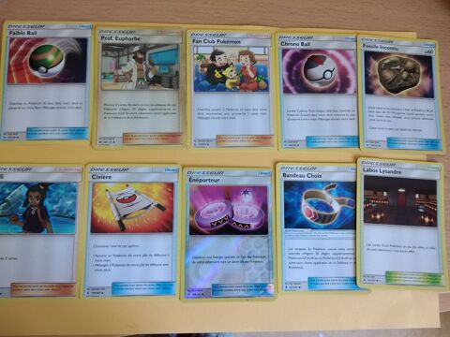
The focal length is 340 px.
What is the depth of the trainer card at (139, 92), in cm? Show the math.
Edges: (138, 24), (138, 146)
True size ≈ 8.5 cm
Apparent size = 146 - 24 = 122 px
Depth = focal length · true size / apparent size = 340 · 8.5 / 122 = 23.7 cm
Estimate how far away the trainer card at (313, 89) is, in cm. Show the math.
Edges: (319, 32), (319, 148)
True size ≈ 8.4 cm
Apparent size = 148 - 32 = 116 px
Depth = focal length · true size / apparent size = 340 · 8.4 / 116 = 24.6 cm
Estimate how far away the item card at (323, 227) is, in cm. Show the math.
Edges: (315, 163), (319, 290)
True size ≈ 8.7 cm
Apparent size = √((319 - 315)² + (290 - 163)²) = 127 px
Depth = focal length · true size / apparent size = 340 · 8.7 / 127 = 23.3 cm
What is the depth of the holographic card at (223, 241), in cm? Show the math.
Edges: (229, 167), (229, 298)
True size ≈ 8.8 cm
Apparent size = 298 - 167 = 131 px
Depth = focal length · true size / apparent size = 340 · 8.8 / 131 = 22.8 cm
